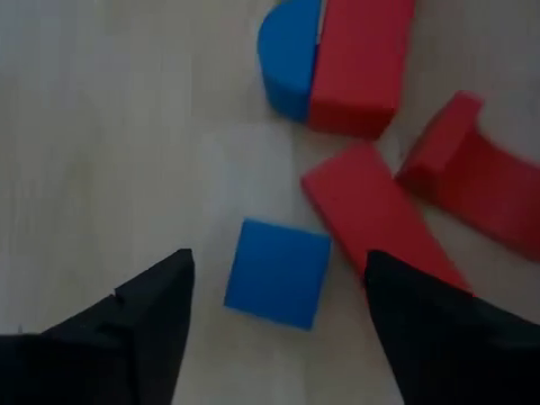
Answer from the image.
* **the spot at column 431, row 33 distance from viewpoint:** 15.9cm
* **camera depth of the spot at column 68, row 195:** 15.7cm
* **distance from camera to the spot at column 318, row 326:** 14.3cm
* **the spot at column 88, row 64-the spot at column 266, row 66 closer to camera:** the spot at column 266, row 66
